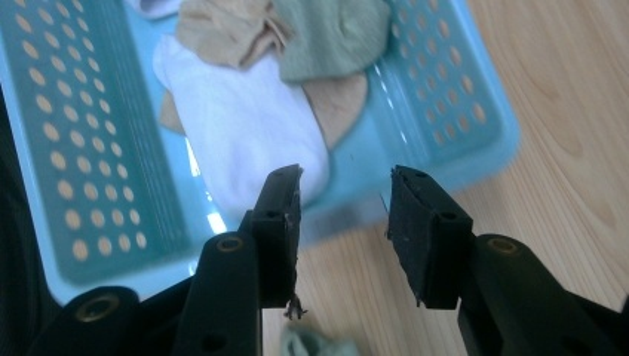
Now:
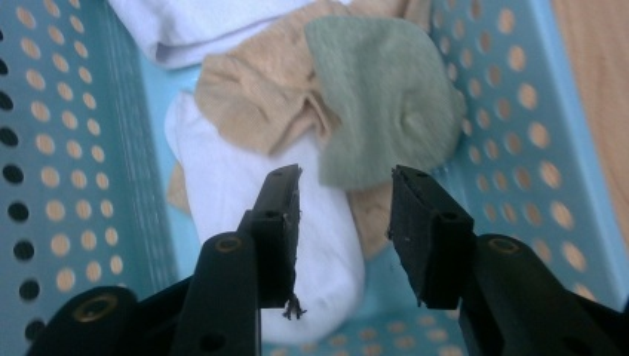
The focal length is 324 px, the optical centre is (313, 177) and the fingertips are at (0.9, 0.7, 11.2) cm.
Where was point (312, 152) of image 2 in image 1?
[274, 65]
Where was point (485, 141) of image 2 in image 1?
[408, 34]
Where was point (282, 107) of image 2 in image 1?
[247, 29]
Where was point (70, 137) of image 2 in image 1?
[80, 82]
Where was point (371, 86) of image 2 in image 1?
[314, 2]
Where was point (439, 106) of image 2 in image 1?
[366, 6]
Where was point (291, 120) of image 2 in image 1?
[255, 38]
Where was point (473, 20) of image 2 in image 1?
out of view
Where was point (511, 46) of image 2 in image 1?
out of view
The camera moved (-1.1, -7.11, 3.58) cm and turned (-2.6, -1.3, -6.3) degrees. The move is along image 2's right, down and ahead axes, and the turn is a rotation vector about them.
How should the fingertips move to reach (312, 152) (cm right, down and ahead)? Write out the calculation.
Same point in image 1: (274, 65)
Lens distortion: small
Corrected for the turn = (274, 65) rotated by (2.6, 1.3, 6.3) degrees = (294, 45)
Disparity in y = 45 − 152 = -107 px
Pixels from centre = 45 − 177 = -132 px
Depth = (focal length × move down − pixels from centre × move ahead) / disparity = (324 × (-7.11) − (-132) × 3.58) / (-107) = (-2303.64 − (-472.56)) / (-107) = -1831.08 / (-107) = 17.1 cm
Right of the camera = (x − centre x) × depth / focal length = (312 − 313) × 17.1 / 324 = -0.1 cm
Down from the camera = (y − centre y) × depth / focal length = (152 − 177) × 17.1 / 324 = -1.3 cm
Offset = (right, down, depth) − fingertips = (-0.1, -1.3, 17.1) − (0.9, 0.7, 11.2) = (-1.0, -2.0, 5.9) cm
Between the fingers? no
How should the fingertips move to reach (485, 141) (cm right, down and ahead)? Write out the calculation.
Same point in image 1: (408, 34)
Lens distortion: small
Corrected for the turn = (408, 34) rotated by (2.6, 1.3, 6.3) degrees = (435, 27)
Disparity in y = 27 − 141 = -114 px
Pixels from centre = 27 − 177 = -150 px
Depth = (focal length × move down − pixels from centre × move ahead) / disparity = (324 × (-7.11) − (-150) × 3.58) / (-114) = (-2303.64 − (-537)) / (-114) = -1766.64 / (-114) = 15.5 cm
Right of the camera = (x − centre x) × depth / focal length = (485 − 313) × 15.5 / 324 = 8.2 cm
Down from the camera = (y − centre y) × depth / focal length = (141 − 177) × 15.5 / 324 = -1.7 cm
Offset = (right, down, depth) − fingertips = (8.2, -1.7, 15.5) − (0.9, 0.7, 11.2) = (7.3, -2.4, 4.3) cm
Between the fingers? no
